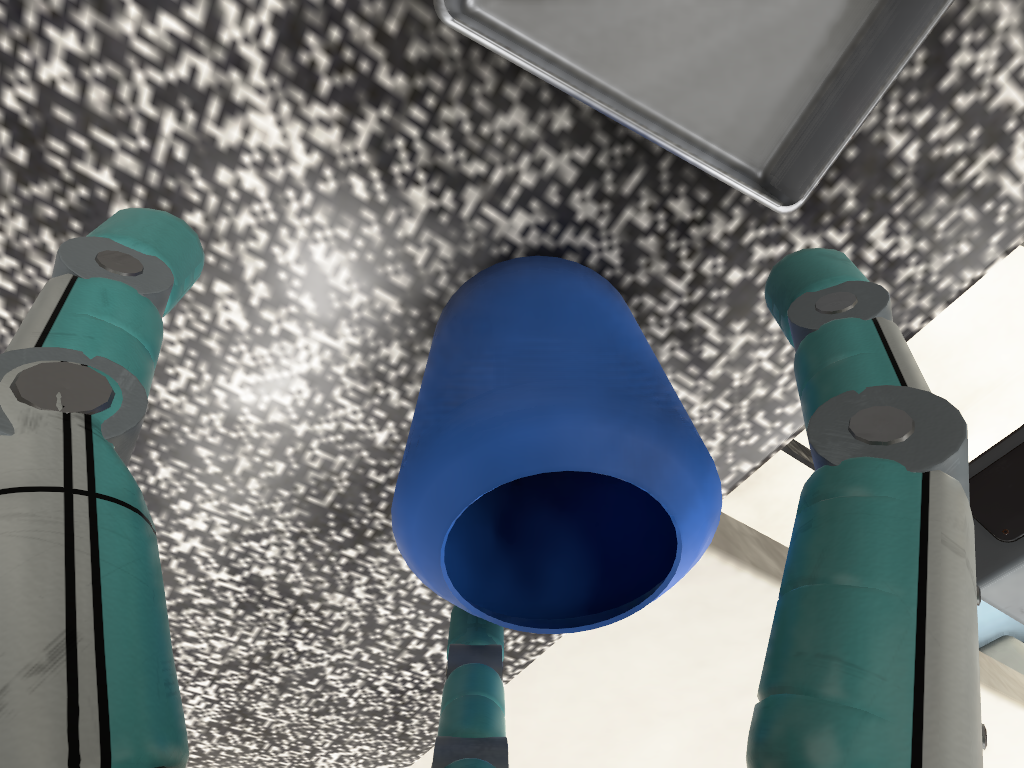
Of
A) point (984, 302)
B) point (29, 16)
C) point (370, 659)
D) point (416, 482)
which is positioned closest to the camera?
point (416, 482)

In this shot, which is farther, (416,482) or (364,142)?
(364,142)

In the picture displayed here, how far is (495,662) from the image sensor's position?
150 millimetres

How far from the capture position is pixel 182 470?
0.25 meters

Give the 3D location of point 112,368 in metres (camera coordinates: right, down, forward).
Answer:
(-0.055, -0.002, 0.070)

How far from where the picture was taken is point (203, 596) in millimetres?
305

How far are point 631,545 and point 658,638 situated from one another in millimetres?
405

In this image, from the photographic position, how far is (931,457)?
0.06 m

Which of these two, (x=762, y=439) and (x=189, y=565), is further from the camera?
(x=189, y=565)

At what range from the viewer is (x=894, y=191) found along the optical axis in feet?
0.62

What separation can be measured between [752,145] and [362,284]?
0.15m

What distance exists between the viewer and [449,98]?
6.75 inches

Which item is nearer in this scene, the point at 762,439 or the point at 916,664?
the point at 916,664

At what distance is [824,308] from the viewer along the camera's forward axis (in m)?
0.09

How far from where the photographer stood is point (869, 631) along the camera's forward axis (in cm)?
5.0

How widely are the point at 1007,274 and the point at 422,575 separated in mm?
1574

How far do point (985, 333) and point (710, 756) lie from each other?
1.24 metres

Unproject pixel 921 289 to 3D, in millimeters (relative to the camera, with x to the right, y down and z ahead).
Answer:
(171, -39, 211)

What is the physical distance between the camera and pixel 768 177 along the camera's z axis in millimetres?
182

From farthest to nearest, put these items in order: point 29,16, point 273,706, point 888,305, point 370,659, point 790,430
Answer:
point 273,706 → point 370,659 → point 790,430 → point 29,16 → point 888,305

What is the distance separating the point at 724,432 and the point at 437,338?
0.496 ft

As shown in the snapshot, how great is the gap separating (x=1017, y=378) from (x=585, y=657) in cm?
149.1

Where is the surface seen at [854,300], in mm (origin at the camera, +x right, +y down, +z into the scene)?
(62, -15, 91)
